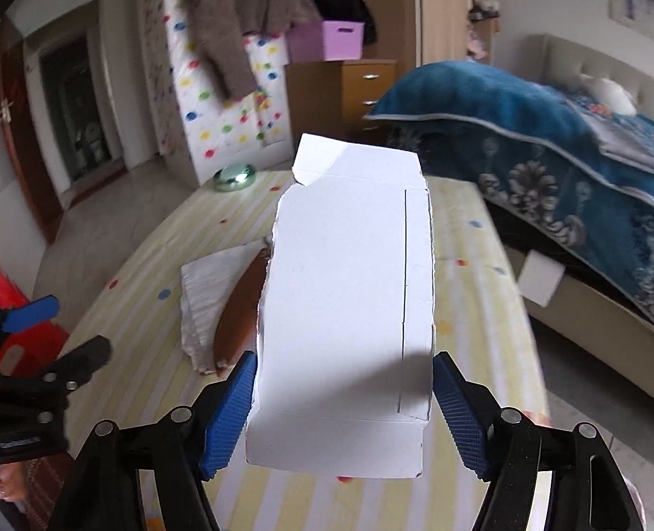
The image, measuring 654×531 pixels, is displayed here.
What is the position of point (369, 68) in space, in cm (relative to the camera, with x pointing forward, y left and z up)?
(115.0, -18.7, 95.1)

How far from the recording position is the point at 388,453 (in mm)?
86

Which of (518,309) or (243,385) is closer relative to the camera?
(243,385)

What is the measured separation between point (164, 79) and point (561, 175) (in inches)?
64.27

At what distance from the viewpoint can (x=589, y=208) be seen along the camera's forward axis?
308mm

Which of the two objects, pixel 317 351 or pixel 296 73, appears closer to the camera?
pixel 317 351

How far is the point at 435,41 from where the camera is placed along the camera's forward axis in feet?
3.748

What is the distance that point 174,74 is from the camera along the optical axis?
978mm

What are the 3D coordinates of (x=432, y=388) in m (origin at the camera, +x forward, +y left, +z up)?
(0.098, -0.040, -0.047)

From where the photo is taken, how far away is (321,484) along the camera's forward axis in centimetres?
12.6

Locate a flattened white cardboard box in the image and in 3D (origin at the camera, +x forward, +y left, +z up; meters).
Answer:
(346, 302), at (0.113, -0.008, -0.014)

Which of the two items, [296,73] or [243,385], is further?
[296,73]

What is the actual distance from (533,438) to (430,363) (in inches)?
2.09

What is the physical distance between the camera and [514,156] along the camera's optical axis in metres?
0.382

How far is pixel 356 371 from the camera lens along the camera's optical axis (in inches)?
3.99

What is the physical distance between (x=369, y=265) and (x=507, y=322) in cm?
15.8

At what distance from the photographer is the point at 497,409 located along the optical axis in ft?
0.218

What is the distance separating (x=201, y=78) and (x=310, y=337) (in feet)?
4.756
